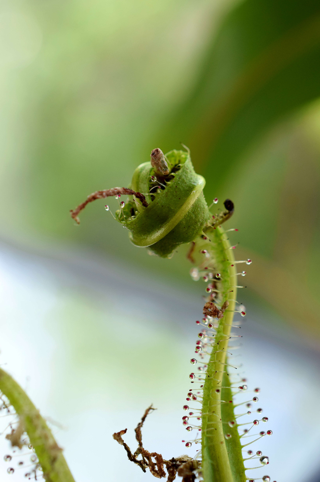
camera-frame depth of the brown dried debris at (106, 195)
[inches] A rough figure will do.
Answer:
3 inches
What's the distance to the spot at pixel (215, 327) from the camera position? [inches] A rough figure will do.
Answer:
3 inches
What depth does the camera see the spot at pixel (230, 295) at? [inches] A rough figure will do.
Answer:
3 inches
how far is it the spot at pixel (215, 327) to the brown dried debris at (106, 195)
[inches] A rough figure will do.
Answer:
1 inch
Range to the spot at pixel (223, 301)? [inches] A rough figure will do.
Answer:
3 inches
